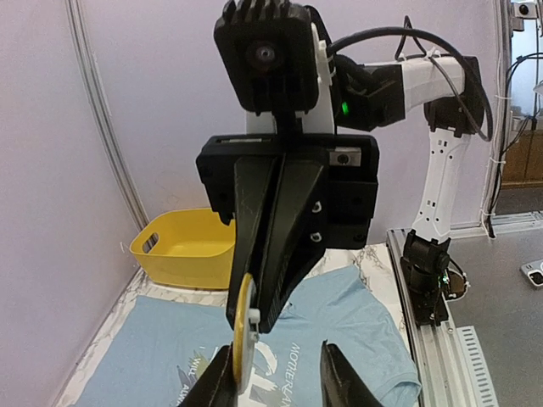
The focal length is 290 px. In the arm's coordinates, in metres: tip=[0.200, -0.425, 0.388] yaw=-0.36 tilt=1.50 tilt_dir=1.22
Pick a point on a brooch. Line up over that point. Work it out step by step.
Brooch: pixel (244, 333)
Spot straight below the gripper: below the image
Offset right in the image ≈ -0.010 m
Offset up in the image ≈ 0.004 m
Image right, in the arm's axes = (cos(yaw), sin(yaw)) = (cos(-0.36), sin(-0.36)) = (0.936, -0.352)
Image up, in the arm's axes = (-sin(yaw), cos(yaw)) = (0.352, 0.936)
Move = offset right · image right + offset up · image up = -0.010 · (0.936, -0.352) + 0.004 · (0.352, 0.936) = (-0.008, 0.007) m
New position = tip + move = (0.200, -0.425) + (-0.008, 0.007) = (0.192, -0.418) m
Length of the move = √((-0.008)² + 0.007²) = 0.011 m
Lined up to begin with (within 0.02 m)? 0.011 < 0.02, so yes
